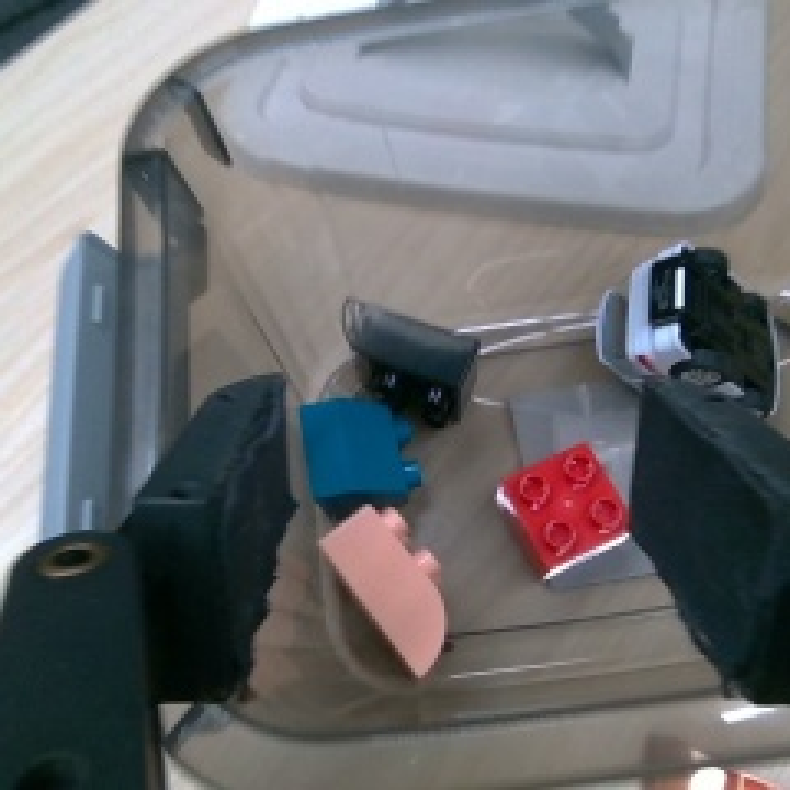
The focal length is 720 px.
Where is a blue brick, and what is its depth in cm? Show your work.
Position in the image: (353, 452)
Endpoints: (304, 462), (402, 450)
Apparent span = sqrt((402 - 304)^2 + (462 - 450)^2) = 99 px
Physical span ≈ 3.2 cm
Depth = focal length * physical span / apparent span = 720 * 3.2 / 99 = 23.3 cm
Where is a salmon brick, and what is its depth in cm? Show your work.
Position in the image: (390, 584)
Endpoints: (347, 517), (442, 643)
Apparent span = sqrt((442 - 347)^2 + (643 - 517)^2) = 158 px
Physical span ≈ 4.5 cm
Depth = focal length * physical span / apparent span = 720 * 4.5 / 158 = 20.5 cm
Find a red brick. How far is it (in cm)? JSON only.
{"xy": [561, 501], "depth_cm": 22.4}
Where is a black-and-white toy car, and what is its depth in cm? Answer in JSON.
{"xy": [692, 324], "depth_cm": 21.1}
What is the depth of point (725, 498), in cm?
7.8
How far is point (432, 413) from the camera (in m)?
0.253
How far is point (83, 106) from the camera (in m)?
0.345
